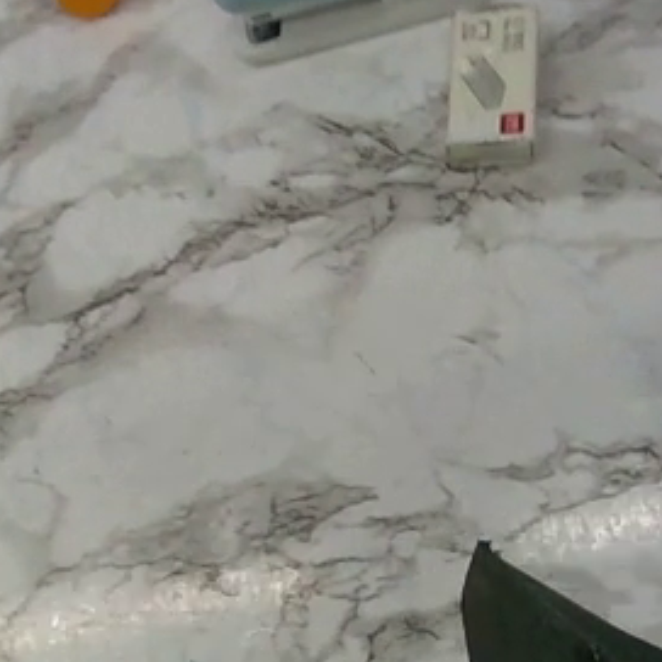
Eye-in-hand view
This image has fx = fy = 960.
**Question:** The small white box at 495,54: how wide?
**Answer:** 2.9cm

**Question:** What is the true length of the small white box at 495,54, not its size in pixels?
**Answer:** 5.8cm

